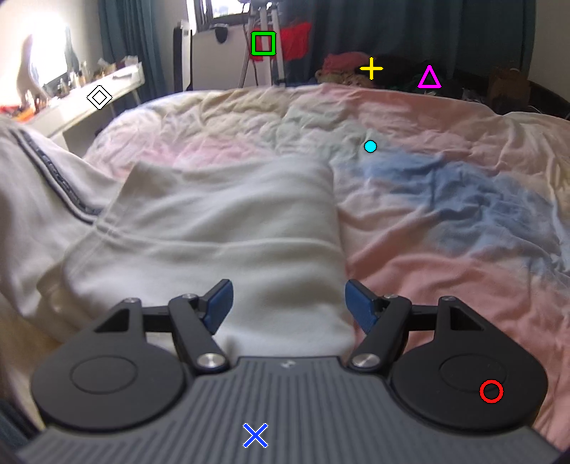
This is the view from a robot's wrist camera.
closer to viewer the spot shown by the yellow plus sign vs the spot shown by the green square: the spot shown by the green square
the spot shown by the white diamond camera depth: 44.2 in
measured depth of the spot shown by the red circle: 1.5 in
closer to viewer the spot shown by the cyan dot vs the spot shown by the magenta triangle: the spot shown by the cyan dot
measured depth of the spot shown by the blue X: 1.4 in
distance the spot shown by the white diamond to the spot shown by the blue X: 68.7 in
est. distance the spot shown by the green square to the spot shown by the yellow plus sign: 22.4 in
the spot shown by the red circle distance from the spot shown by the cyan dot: 16.5 in
